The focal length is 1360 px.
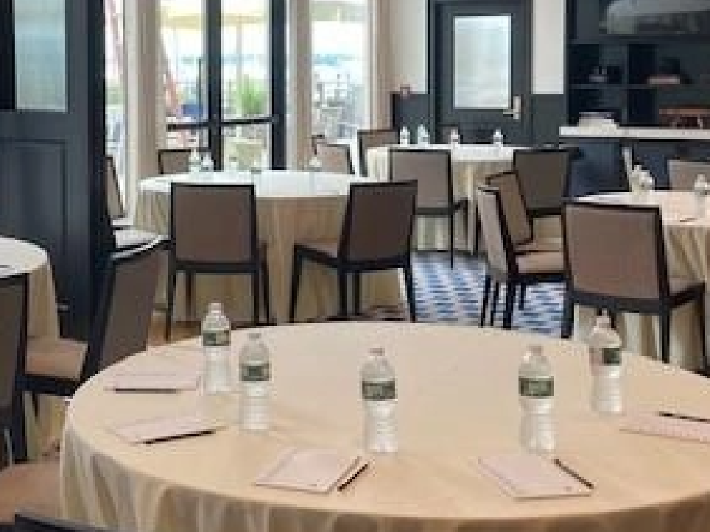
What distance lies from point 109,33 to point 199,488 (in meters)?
8.07

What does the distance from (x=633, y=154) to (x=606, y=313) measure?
21.1 ft

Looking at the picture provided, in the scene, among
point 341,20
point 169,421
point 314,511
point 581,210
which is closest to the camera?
point 314,511

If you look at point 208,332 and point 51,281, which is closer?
point 208,332

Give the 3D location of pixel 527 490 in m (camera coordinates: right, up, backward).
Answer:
(0.32, -0.42, -2.55)

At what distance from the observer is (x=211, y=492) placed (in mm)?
2580

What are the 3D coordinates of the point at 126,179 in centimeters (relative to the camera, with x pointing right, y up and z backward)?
(-176, 67, -1042)

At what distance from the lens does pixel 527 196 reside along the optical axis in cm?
1018

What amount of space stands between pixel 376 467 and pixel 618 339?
82cm

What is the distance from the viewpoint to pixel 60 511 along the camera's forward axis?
10.6 ft

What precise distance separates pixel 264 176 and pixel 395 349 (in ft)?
18.3

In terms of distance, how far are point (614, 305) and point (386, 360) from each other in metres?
3.35

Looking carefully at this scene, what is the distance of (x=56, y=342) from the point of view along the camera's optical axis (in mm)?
5245

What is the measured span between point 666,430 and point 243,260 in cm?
498

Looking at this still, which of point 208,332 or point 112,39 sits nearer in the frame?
point 208,332

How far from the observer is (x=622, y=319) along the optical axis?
669 cm

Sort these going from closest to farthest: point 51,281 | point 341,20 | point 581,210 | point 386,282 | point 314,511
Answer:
point 314,511
point 51,281
point 581,210
point 386,282
point 341,20

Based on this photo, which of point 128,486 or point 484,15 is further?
point 484,15

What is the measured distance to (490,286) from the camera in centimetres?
820

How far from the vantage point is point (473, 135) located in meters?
13.9

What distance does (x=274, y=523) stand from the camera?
2.50 meters

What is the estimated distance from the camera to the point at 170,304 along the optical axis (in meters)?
8.00

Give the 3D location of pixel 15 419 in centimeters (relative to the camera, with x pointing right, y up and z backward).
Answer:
(-111, -50, -441)
